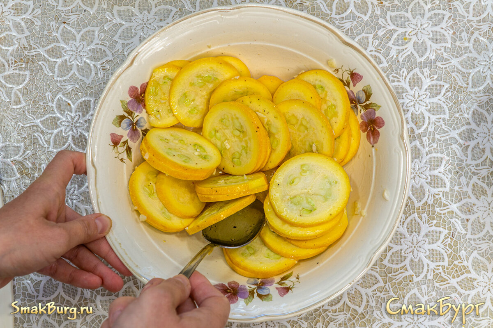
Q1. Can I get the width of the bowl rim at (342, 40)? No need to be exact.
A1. 10 in

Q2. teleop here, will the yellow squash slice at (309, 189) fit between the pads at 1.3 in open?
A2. no

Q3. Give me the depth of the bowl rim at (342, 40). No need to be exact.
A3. 14 in

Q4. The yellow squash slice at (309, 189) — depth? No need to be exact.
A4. 13 in

